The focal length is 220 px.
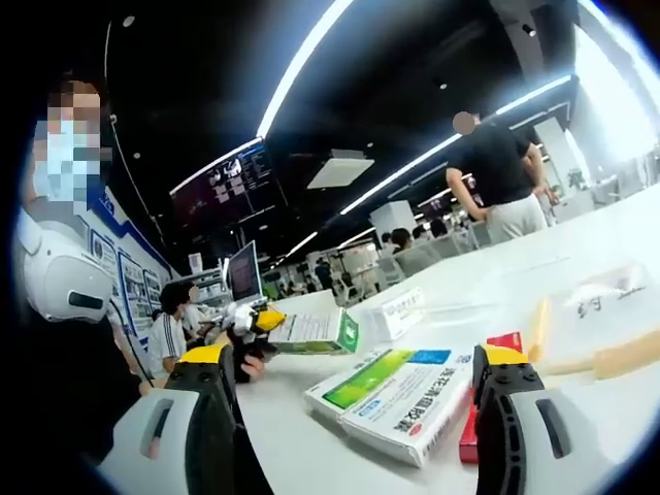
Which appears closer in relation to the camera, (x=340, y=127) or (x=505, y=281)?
(x=505, y=281)

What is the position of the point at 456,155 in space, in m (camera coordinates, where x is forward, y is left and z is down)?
(1.234, -0.690, -0.641)

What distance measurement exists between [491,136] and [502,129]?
0.438 ft

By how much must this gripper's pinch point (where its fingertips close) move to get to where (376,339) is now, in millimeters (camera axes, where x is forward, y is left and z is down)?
(245, -33, 105)

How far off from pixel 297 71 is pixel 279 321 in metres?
2.002

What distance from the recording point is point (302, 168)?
3465 mm

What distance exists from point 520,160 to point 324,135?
259.5 cm

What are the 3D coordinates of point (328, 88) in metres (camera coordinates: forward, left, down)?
(2.003, 0.278, -1.894)

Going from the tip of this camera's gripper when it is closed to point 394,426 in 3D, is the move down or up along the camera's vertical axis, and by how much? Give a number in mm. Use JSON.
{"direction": "down", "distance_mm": 70}

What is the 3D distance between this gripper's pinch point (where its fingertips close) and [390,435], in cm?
7.5

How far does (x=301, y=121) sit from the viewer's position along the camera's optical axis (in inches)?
94.95

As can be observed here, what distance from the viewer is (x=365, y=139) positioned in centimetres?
321.1

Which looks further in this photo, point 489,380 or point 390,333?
point 390,333

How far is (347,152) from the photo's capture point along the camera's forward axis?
3.324 meters

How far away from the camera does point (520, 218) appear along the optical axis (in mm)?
1069

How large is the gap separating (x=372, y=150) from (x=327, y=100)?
1497mm

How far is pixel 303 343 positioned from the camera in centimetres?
26.0

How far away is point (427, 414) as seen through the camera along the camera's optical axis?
120 millimetres

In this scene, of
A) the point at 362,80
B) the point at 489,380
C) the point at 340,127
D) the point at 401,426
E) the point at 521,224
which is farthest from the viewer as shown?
the point at 340,127

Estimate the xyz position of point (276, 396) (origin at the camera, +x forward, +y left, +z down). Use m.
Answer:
(0.262, 0.114, 0.218)

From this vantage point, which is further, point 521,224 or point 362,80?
point 362,80

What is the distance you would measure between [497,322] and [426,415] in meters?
0.211

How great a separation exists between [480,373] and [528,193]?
1507mm

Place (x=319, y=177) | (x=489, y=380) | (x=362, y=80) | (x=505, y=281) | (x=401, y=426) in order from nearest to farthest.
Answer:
(x=489, y=380)
(x=401, y=426)
(x=505, y=281)
(x=362, y=80)
(x=319, y=177)

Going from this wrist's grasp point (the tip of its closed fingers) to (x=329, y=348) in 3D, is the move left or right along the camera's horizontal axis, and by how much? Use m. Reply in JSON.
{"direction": "left", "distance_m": 0.039}

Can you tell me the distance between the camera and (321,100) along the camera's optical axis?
2170 mm

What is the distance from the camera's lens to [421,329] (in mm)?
366
